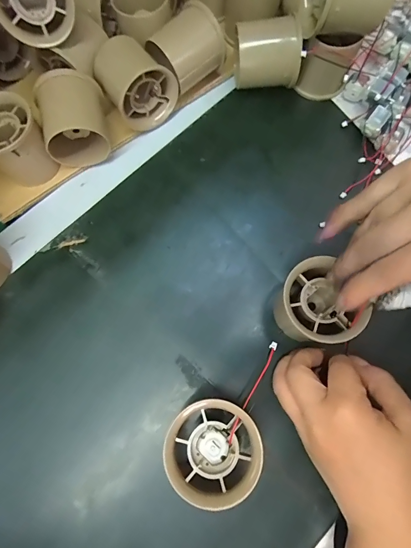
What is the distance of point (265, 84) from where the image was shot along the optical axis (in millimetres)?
294

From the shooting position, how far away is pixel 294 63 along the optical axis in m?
0.270

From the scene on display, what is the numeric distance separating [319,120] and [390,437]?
274 millimetres

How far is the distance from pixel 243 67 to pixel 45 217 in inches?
8.67

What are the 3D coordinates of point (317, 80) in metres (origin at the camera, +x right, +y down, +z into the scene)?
(0.101, -0.174, 0.288)

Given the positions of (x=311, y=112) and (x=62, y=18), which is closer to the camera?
(x=62, y=18)

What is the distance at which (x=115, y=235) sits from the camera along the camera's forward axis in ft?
0.897

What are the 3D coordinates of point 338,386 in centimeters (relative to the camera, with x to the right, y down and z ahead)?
(7.8, 6.6, 18.6)

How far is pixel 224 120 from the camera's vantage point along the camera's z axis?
310mm

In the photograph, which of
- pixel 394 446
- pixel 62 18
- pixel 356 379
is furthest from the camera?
pixel 62 18

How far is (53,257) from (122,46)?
0.604 ft

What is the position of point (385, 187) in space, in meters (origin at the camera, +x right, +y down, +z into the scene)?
(0.094, -0.046, 0.168)

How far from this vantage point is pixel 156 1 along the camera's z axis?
0.286m

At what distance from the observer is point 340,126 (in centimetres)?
29.9

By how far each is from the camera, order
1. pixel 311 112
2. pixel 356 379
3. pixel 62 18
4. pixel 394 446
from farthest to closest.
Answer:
1. pixel 311 112
2. pixel 62 18
3. pixel 356 379
4. pixel 394 446

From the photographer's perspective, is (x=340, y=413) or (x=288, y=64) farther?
(x=288, y=64)

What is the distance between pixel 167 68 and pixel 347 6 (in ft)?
0.459

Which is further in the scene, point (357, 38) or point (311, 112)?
point (311, 112)

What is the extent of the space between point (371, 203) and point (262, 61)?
18.1cm

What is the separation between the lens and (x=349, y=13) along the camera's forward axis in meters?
0.235

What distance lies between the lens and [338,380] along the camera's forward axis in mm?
189

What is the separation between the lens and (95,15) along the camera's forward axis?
0.277 meters

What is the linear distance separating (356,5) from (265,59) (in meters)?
0.072
